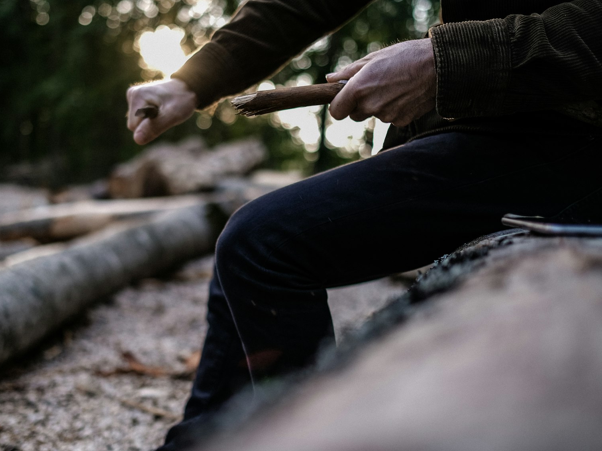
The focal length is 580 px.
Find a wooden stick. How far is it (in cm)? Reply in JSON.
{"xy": [286, 98], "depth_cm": 61.2}
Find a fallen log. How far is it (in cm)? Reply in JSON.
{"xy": [84, 217], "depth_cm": 240.0}
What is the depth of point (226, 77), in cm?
79.0
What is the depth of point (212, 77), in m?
0.783
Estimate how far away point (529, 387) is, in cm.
32.8
